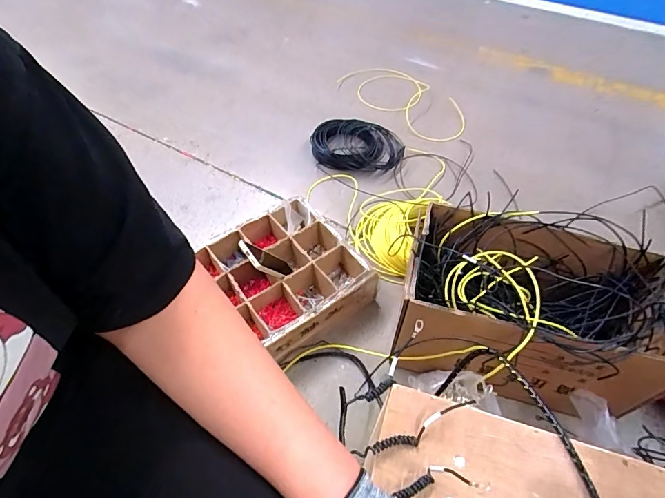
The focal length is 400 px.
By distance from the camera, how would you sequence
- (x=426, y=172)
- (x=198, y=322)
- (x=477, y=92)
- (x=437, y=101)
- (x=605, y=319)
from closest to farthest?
(x=198, y=322)
(x=605, y=319)
(x=426, y=172)
(x=437, y=101)
(x=477, y=92)

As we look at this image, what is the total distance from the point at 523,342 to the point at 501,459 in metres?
0.190

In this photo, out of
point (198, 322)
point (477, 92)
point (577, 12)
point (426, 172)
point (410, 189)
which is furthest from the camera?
point (577, 12)

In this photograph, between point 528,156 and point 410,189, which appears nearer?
point 410,189

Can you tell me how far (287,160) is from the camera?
112.4 centimetres

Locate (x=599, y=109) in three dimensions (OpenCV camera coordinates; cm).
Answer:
(87.8, -46.2, 131.7)

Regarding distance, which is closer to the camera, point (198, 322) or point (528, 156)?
point (198, 322)

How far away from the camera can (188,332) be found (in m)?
0.284

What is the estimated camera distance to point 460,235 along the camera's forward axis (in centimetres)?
71.3

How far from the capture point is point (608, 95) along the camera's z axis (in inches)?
54.20

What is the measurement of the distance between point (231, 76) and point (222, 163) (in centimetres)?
44.7

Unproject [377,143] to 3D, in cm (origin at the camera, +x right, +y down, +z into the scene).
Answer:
(12.7, -30.2, 112.7)

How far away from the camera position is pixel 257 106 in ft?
4.084

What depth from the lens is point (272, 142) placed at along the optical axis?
3.835 ft

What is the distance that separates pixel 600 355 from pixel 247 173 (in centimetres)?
87.7

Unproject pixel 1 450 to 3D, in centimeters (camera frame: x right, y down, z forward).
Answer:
(-16.1, 9.8, 19.3)

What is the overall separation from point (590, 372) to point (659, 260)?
221mm

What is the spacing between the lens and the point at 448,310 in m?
0.576

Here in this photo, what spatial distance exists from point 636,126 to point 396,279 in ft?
3.296

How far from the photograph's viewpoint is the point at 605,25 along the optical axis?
5.817 ft

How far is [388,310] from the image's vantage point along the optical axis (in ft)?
2.850

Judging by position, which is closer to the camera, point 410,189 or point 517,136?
point 410,189

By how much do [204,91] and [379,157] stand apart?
673 millimetres
